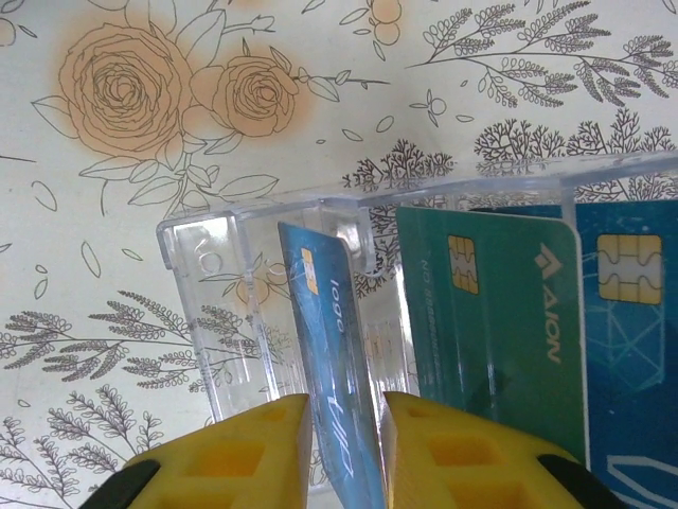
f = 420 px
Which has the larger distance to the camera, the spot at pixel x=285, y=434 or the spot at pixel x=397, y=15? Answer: the spot at pixel x=397, y=15
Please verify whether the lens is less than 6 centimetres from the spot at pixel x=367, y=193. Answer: no
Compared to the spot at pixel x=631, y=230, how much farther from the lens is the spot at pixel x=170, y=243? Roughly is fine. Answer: 8 centimetres
